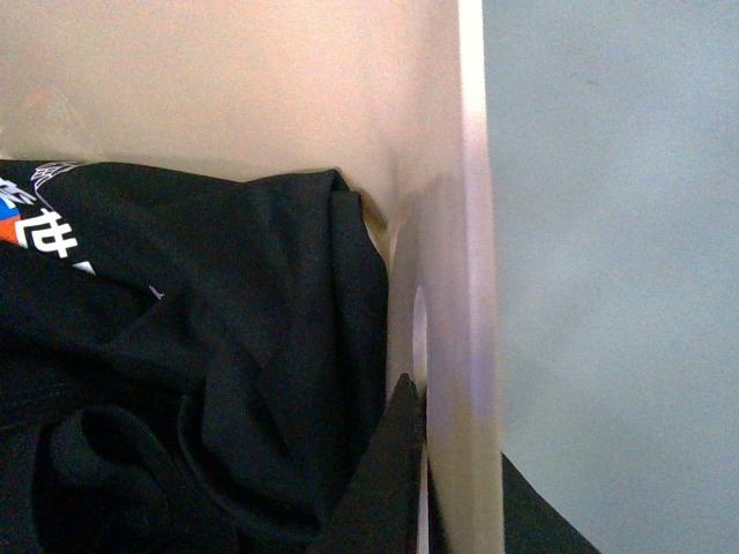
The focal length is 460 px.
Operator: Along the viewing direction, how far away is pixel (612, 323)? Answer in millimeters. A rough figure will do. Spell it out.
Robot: three hundred nineteen millimetres
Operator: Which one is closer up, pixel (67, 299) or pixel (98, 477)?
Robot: pixel (98, 477)
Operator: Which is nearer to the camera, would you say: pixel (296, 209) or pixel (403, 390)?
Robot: pixel (403, 390)
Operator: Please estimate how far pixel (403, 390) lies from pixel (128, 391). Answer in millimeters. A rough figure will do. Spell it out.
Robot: one hundred seventy-four millimetres
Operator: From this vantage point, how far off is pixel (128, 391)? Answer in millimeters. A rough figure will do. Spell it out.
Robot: two hundred twelve millimetres
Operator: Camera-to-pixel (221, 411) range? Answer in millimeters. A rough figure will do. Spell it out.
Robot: one hundred eighty-five millimetres
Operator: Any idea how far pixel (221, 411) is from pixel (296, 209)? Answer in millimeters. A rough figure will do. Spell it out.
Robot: ninety millimetres
